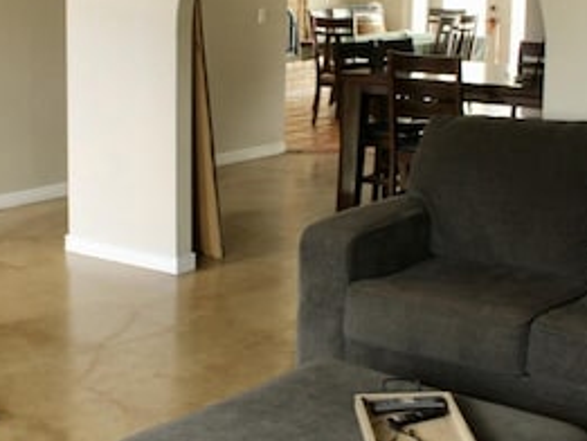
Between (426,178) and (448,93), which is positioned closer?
(426,178)

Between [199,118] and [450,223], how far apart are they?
193 cm

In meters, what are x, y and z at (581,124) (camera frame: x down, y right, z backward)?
(-0.33, 0.99, -4.14)

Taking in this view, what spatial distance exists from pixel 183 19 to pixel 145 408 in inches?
82.5

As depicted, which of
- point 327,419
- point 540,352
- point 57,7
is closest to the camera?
point 327,419

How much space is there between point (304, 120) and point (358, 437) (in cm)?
788

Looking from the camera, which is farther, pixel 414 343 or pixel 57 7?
pixel 57 7

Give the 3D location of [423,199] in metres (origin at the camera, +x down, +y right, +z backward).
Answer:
(-0.08, 0.46, -4.27)

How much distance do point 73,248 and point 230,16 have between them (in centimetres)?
297

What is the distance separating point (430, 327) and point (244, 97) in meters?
5.09

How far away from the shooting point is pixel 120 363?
174 inches

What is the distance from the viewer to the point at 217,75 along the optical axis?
831 cm

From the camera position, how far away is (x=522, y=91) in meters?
5.81

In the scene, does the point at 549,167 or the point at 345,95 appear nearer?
the point at 549,167

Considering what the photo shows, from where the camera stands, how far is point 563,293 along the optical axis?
3.79 m

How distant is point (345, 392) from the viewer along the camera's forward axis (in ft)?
10.0

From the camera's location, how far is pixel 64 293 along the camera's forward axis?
5.27 metres

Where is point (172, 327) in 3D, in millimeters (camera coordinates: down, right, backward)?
(435, -497, -4856)

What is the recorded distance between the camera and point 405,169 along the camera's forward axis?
249 inches

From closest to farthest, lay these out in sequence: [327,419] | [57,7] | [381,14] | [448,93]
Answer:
[327,419]
[448,93]
[57,7]
[381,14]

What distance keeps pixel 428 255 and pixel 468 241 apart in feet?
0.50

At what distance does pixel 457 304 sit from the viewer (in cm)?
369

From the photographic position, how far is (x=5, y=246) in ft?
19.9
